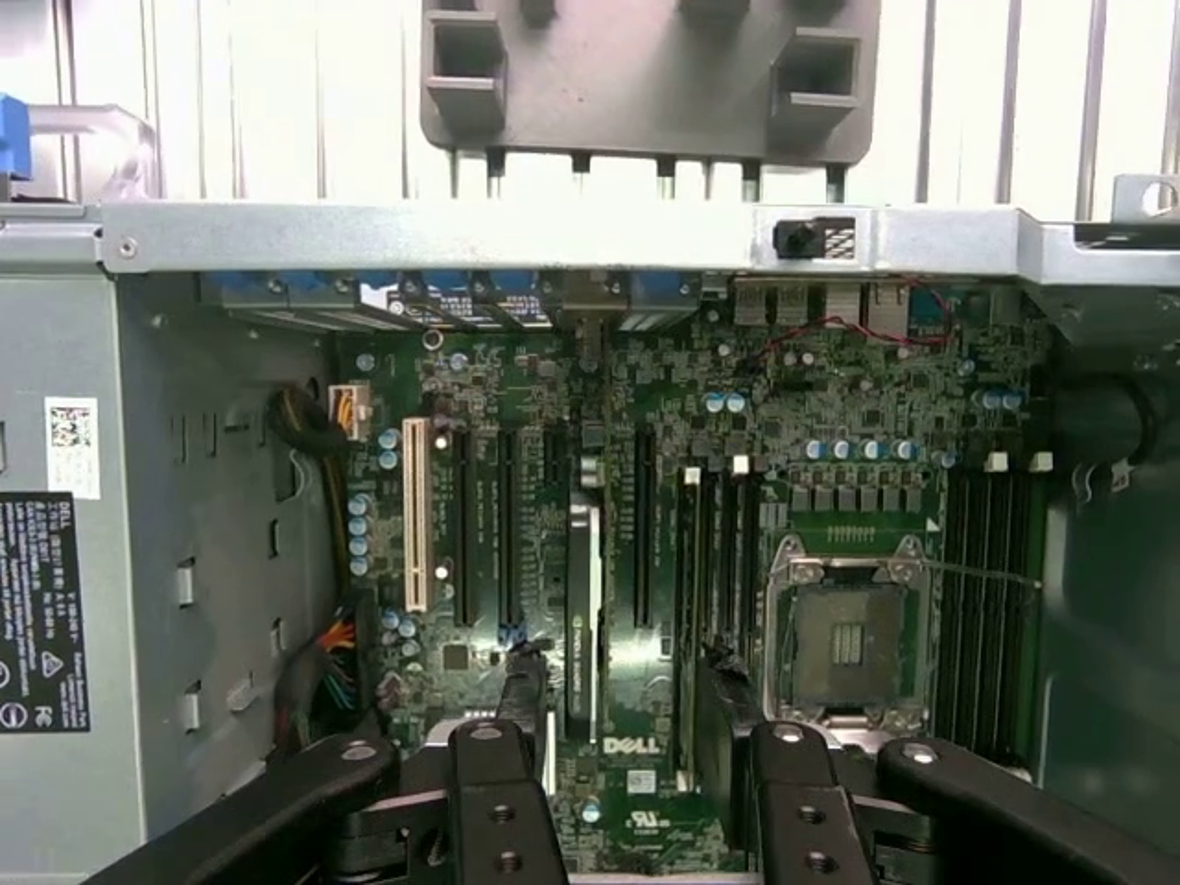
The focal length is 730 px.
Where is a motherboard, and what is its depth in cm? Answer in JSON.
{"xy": [784, 478], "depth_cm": 33.1}
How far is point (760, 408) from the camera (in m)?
0.328
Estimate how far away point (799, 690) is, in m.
0.338
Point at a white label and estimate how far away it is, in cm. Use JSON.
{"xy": [70, 419], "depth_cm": 18.2}
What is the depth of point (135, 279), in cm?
18.6
